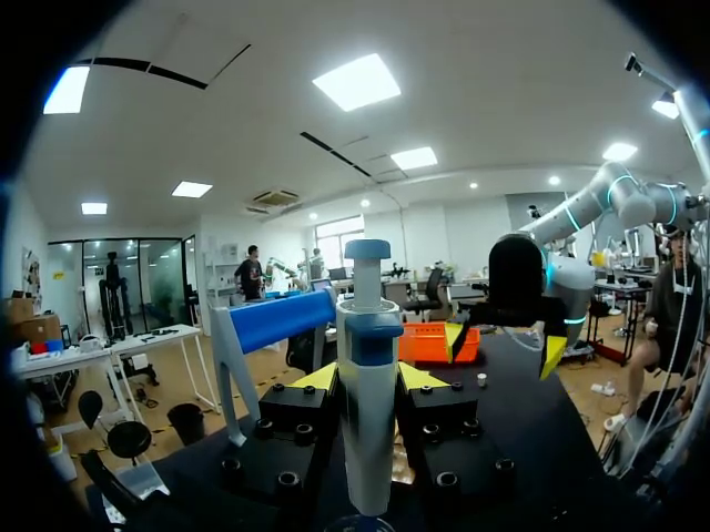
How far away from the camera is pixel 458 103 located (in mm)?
1776

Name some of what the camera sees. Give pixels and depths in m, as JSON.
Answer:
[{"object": "pipette", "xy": [367, 421], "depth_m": 0.085}]

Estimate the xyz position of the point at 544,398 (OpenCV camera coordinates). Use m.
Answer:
(0.388, 0.264, 0.350)

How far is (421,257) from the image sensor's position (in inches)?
214.72

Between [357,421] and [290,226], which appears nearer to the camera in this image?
[357,421]

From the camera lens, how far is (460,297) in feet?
6.310

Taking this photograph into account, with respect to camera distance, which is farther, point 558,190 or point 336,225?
point 336,225

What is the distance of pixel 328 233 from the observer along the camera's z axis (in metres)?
6.247

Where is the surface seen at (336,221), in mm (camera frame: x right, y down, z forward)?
(-771, -1496, 6141)

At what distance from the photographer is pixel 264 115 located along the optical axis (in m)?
1.751

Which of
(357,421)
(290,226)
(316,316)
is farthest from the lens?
(290,226)

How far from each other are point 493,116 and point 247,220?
17.086 feet

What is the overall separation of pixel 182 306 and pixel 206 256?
5.905 feet

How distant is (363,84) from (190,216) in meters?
4.620

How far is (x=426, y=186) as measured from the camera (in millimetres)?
4229

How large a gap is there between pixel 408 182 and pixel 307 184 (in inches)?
70.22

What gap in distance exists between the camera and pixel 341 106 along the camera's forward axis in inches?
69.28

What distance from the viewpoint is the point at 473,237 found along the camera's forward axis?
195.84 inches
